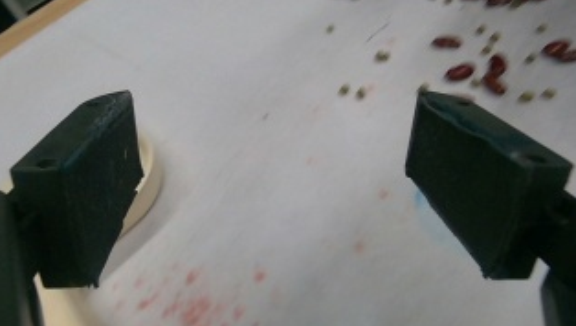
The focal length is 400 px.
* **real distance the spot at (380, 207) to the spot at (400, 152):** 34 millimetres.
* **line length the spot at (316, 30) to the spot at (65, 6):** 321 millimetres.
* **the spot at (380, 207) or the spot at (316, 30) nearer camera:** The spot at (380, 207).
* **Distance (the spot at (415, 217), the spot at (567, 114)):** 93 millimetres.
* **sensor-to-spot at (415, 217) distance:** 184 millimetres.
* **the spot at (65, 6) camera depth:** 423 millimetres.
* **depth to the spot at (518, 226):** 78 millimetres.
* **depth to the spot at (567, 114):** 202 millimetres.
